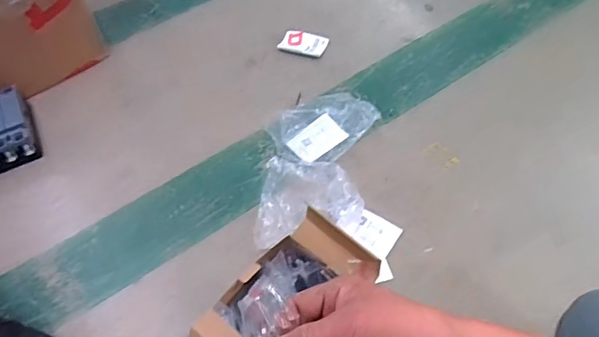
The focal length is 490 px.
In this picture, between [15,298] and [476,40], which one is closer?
[15,298]

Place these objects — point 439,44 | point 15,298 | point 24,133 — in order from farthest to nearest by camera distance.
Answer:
point 439,44 > point 24,133 > point 15,298

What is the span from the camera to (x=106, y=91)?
108.7cm

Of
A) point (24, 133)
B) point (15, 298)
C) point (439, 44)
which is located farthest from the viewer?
point (439, 44)

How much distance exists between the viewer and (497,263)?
0.811 m

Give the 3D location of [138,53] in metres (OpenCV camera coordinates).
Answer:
(-0.373, -0.267, 1.142)

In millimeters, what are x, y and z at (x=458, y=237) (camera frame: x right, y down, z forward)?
(271, 118, 840)

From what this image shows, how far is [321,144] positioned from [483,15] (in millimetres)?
550

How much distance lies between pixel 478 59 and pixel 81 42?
2.834 ft

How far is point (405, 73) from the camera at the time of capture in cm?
106.3

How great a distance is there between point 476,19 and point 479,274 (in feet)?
2.084

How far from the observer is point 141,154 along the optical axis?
40.22 inches

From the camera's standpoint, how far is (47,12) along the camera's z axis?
983mm

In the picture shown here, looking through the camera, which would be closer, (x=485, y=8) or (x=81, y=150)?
(x=81, y=150)

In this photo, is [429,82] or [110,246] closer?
[110,246]

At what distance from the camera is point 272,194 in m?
0.885

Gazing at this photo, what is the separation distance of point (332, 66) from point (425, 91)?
0.208 metres

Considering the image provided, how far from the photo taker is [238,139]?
1027 mm

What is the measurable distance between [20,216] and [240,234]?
0.438 meters

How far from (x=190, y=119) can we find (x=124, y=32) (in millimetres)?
309

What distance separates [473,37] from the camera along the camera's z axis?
3.647ft

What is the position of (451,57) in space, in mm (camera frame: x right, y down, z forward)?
(332, -241, 1076)

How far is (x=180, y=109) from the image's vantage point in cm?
107.3
